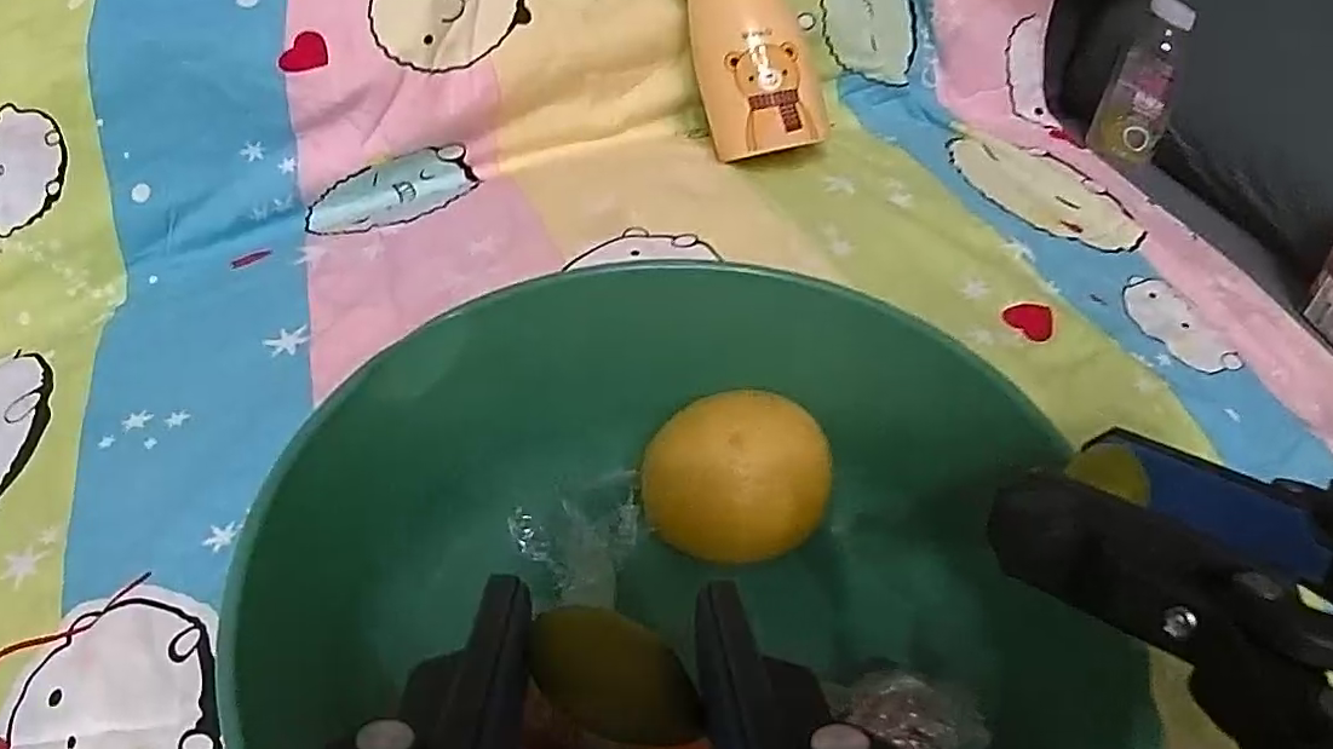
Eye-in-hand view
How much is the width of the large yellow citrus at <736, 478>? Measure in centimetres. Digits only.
5.5

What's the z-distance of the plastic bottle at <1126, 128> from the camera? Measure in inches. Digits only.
19.2

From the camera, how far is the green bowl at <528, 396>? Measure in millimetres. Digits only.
220

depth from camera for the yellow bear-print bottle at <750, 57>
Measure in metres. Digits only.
0.367

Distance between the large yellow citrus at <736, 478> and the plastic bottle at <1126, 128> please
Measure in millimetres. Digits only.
551

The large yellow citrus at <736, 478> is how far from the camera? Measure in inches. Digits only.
8.0

